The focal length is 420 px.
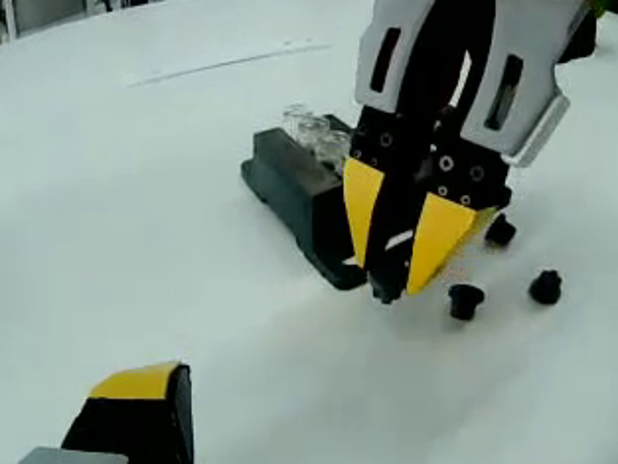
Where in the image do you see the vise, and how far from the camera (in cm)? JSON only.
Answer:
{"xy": [295, 184], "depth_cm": 23.3}

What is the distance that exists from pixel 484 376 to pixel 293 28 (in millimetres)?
652

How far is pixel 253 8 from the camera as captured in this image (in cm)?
81.2

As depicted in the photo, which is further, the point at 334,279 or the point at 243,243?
the point at 243,243

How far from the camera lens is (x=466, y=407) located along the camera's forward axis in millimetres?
165

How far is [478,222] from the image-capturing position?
148 millimetres

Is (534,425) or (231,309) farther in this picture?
(231,309)

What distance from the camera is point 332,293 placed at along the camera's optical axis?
0.223m

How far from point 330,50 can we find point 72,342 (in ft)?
1.672

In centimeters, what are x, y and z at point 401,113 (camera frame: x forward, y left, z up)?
(15.6, -3.6, 4.7)

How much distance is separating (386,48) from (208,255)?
0.158 meters

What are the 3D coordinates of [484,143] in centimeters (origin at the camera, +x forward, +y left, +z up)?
(13.1, -6.0, 3.0)

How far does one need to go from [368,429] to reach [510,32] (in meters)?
0.165

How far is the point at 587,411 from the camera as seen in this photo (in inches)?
5.93

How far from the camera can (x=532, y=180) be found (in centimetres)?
29.8

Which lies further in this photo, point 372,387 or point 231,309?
point 231,309

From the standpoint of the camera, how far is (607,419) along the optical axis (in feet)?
0.474

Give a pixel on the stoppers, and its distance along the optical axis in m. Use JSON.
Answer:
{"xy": [466, 303], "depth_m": 0.197}

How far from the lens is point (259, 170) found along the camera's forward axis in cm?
27.6
